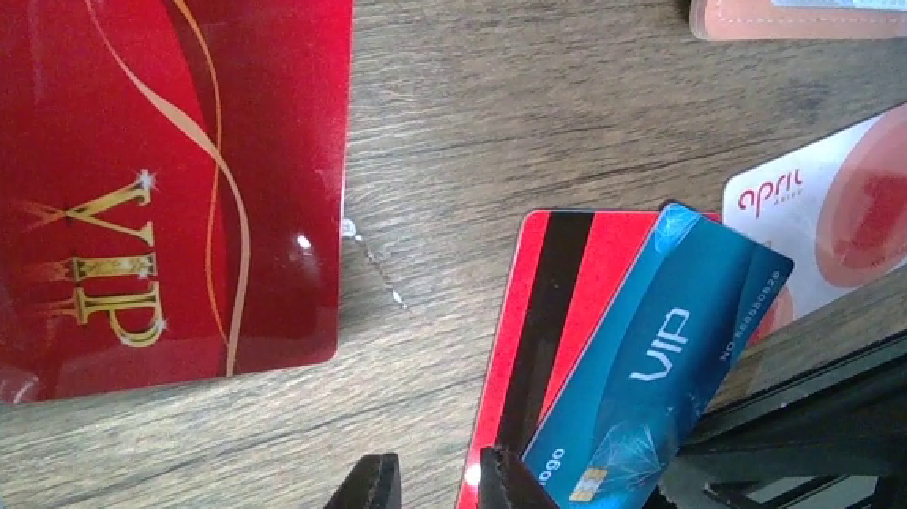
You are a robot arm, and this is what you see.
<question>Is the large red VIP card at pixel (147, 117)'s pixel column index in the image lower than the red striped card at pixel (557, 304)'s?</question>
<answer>yes</answer>
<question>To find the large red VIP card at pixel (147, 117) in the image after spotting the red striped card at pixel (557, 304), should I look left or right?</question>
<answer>left</answer>
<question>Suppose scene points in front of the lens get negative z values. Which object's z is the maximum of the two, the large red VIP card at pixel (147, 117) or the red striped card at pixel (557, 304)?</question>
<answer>the large red VIP card</answer>
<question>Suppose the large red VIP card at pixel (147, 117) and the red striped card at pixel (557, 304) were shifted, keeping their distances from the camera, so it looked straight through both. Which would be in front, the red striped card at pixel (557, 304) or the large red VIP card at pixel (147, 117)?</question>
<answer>the large red VIP card</answer>
